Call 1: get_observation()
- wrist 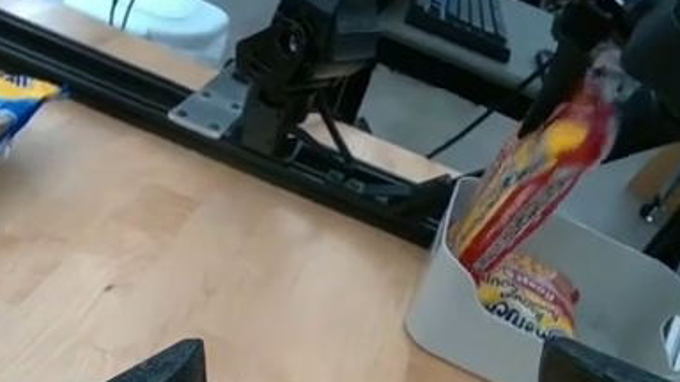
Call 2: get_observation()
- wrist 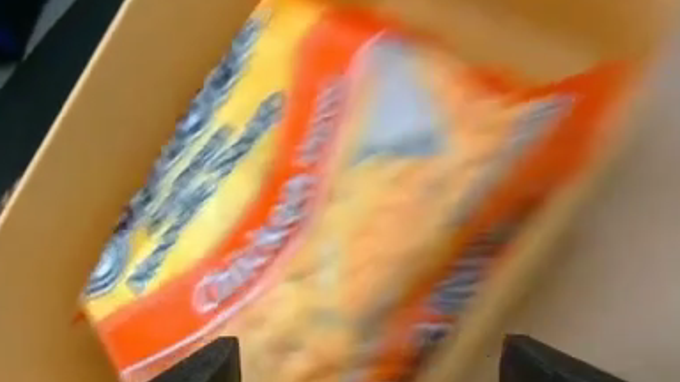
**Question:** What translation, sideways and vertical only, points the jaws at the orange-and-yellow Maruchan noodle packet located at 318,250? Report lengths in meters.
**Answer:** left: 0.011m, then up: 0.015m

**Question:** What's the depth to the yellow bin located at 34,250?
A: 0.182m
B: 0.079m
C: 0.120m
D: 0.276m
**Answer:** A

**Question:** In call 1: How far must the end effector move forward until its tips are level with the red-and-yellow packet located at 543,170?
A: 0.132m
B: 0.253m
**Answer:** B

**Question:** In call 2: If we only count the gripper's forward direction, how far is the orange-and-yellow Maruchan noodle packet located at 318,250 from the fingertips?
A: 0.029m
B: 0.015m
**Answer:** A

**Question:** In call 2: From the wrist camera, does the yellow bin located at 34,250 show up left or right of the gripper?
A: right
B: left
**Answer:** B

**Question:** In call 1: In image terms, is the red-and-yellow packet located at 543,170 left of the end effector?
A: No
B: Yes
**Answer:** A

